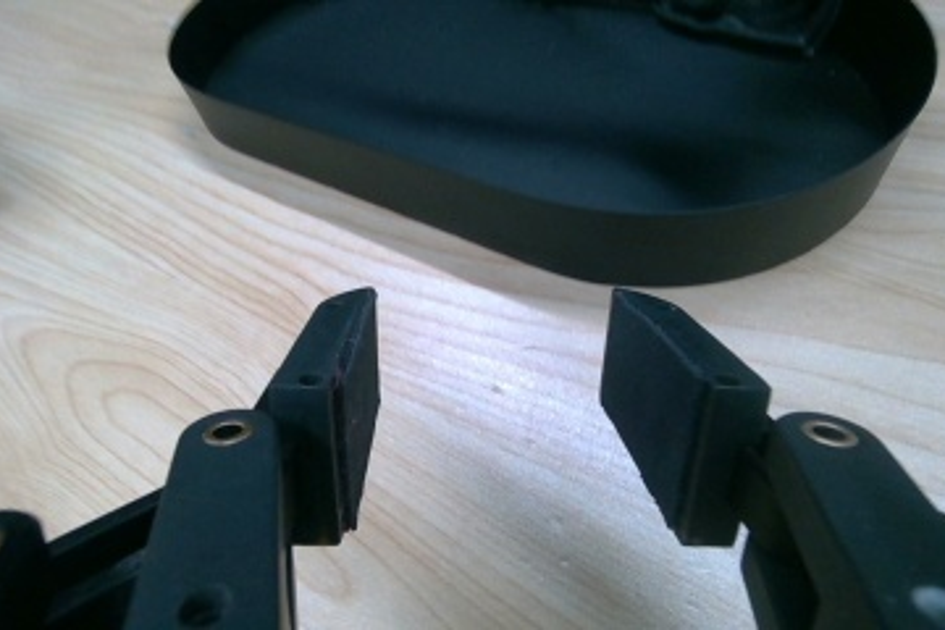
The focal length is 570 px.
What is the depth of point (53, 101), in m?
0.306
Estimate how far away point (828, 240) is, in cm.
16.2
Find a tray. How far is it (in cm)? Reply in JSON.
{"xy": [521, 224], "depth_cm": 16.3}
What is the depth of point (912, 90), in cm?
16.3
